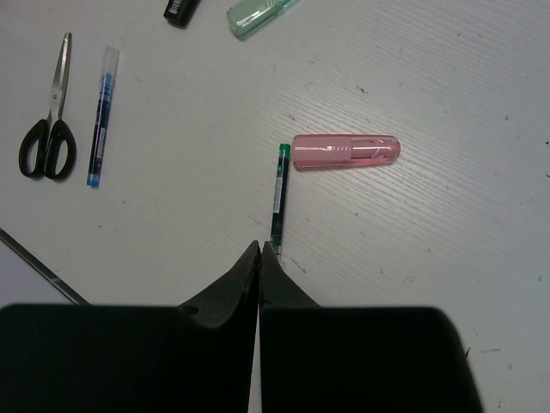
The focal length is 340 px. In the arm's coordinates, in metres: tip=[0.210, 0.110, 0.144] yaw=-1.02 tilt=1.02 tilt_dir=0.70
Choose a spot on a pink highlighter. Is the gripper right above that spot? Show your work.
Pink highlighter: at (314, 151)
Spot straight below the gripper: (305, 250)
Gap right in the picture ≈ 0.010 m
Gap up in the picture ≈ 0.079 m
Picture right, in the arm's axes = (cos(yaw), sin(yaw)) = (cos(-1.02), sin(-1.02)) = (0.523, -0.852)
Picture up, in the arm's axes = (-sin(yaw), cos(yaw)) = (0.852, 0.523)
Move = gap right · picture right + gap up · picture up = 0.010 · (0.523, -0.852) + 0.079 · (0.852, 0.523) = (0.073, 0.033) m
Target = tip + move = (0.210, 0.110) + (0.073, 0.033) = (0.283, 0.143) m
Distance to move = √(0.073² + 0.033²) = 0.080 m
Lined up (within 0.02 m)? 0.080 ≥ 0.02, so no
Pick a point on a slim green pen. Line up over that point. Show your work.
Slim green pen: at (284, 165)
Spot straight below the gripper: (305, 250)
Gap right in the picture ≈ -0.017 m
Gap up in the picture ≈ 0.070 m
Picture right, in the arm's axes = (cos(yaw), sin(yaw)) = (cos(-1.02), sin(-1.02)) = (0.523, -0.852)
Picture up, in the arm's axes = (-sin(yaw), cos(yaw)) = (0.852, 0.523)
Move = gap right · picture right + gap up · picture up = -0.017 · (0.523, -0.852) + 0.070 · (0.852, 0.523) = (0.051, 0.051) m
Target = tip + move = (0.210, 0.110) + (0.051, 0.051) = (0.261, 0.161) m
Distance to move = √(0.051² + 0.051²) = 0.072 m
Lined up before moving (within 0.02 m)? 0.072 ≥ 0.02, so no
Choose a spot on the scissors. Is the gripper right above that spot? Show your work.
Scissors: at (50, 139)
Spot straight below the gripper: (305, 250)
Gap right in the picture ≈ -0.262 m
Gap up in the picture ≈ 0.109 m
Picture right, in the arm's axes = (cos(yaw), sin(yaw)) = (cos(-1.02), sin(-1.02)) = (0.523, -0.852)
Picture up, in the arm's axes = (-sin(yaw), cos(yaw)) = (0.852, 0.523)
Move = gap right · picture right + gap up · picture up = -0.262 · (0.523, -0.852) + 0.109 · (0.852, 0.523) = (-0.044, 0.280) m
Target = tip + move = (0.210, 0.110) + (-0.044, 0.280) = (0.166, 0.390) m
Distance to move = √((-0.044)² + 0.280²) = 0.283 m
Lined up (within 0.02 m)? 0.283 ≥ 0.02, so no
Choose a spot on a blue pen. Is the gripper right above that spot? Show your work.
Blue pen: at (112, 53)
Spot straight below the gripper: (305, 250)
Gap right in the picture ≈ -0.197 m
Gap up in the picture ≈ 0.196 m
Picture right, in the arm's axes = (cos(yaw), sin(yaw)) = (cos(-1.02), sin(-1.02)) = (0.523, -0.852)
Picture up, in the arm's axes = (-sin(yaw), cos(yaw)) = (0.852, 0.523)
Move = gap right · picture right + gap up · picture up = -0.197 · (0.523, -0.852) + 0.196 · (0.852, 0.523) = (0.064, 0.270) m
Target = tip + move = (0.210, 0.110) + (0.064, 0.270) = (0.274, 0.380) m
Distance to move = √(0.064² + 0.270²) = 0.277 m
Lined up (within 0.02 m)? 0.277 ≥ 0.02, so no
